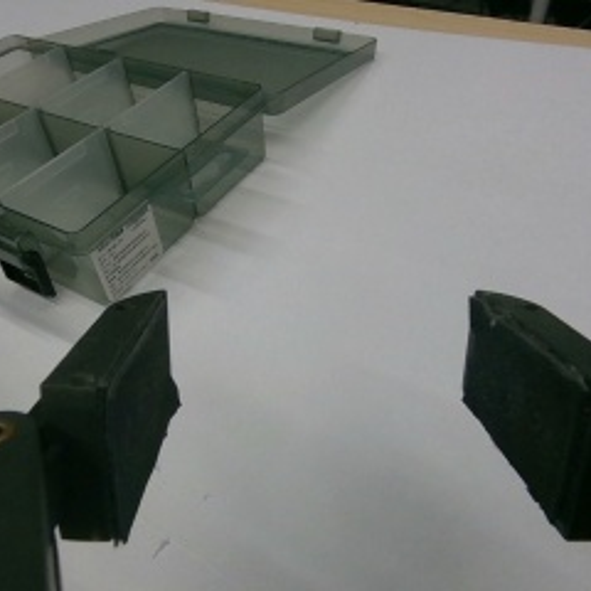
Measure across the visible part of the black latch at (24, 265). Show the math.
True span ≈ 3.1 cm
Endpoints: (1, 227), (43, 294)
Span in the image = √((43 - 1)² + (294 - 227)²) = 79 px
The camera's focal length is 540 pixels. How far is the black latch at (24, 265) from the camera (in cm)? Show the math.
Distance from the camera = focal length · true span / span in the image = 540 · 3.1 / 79 = 21.2 cm
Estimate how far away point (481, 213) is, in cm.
24.9
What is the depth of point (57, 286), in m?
0.236
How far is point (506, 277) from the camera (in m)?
0.221
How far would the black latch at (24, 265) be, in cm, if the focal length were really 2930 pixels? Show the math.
Distance from the camera = focal length · true span / span in the image = 2930 · 3.1 / 79 = 115.0 cm
